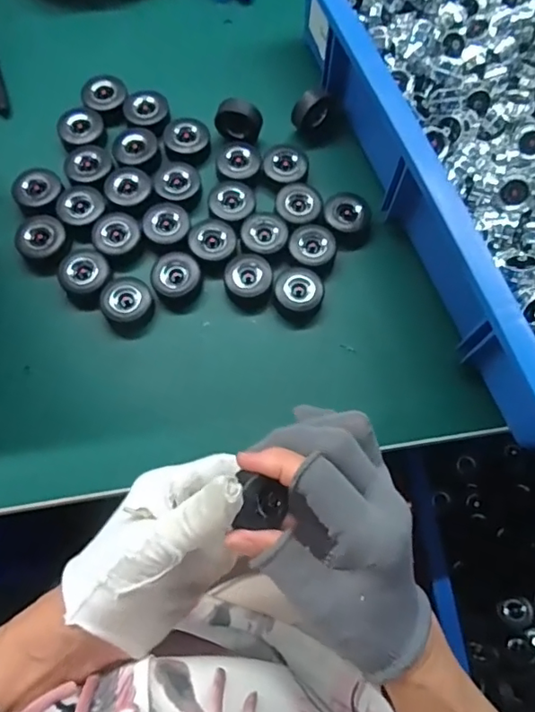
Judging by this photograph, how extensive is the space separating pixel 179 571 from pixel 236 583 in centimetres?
17.1

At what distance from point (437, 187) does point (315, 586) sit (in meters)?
0.255

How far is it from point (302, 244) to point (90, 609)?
0.284 meters

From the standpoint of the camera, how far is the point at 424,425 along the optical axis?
0.404 meters

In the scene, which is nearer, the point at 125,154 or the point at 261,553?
the point at 261,553

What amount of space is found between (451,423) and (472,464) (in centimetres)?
26.4

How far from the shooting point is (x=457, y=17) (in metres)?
0.408

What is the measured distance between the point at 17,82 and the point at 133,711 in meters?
0.482

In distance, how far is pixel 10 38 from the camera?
484 millimetres

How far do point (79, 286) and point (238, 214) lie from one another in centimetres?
13.2

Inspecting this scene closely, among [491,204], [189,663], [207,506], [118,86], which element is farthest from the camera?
[118,86]

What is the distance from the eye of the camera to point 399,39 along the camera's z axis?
41.4 cm

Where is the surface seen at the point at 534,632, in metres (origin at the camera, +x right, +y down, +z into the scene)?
(0.293, 0.303, 0.596)

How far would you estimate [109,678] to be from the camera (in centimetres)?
30.9

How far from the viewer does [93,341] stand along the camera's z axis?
408 mm

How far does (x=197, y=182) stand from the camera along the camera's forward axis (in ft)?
1.433

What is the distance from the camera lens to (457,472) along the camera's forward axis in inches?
24.97

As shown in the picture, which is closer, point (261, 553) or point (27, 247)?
point (261, 553)

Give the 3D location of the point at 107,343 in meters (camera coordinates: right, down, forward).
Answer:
(-0.120, -0.009, 0.407)

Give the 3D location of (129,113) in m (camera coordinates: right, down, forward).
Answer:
(-0.115, -0.203, 0.454)

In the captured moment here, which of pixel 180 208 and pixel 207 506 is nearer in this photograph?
pixel 207 506

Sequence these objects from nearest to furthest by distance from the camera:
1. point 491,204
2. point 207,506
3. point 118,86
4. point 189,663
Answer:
point 207,506 < point 189,663 < point 491,204 < point 118,86

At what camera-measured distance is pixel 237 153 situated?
44.0 cm
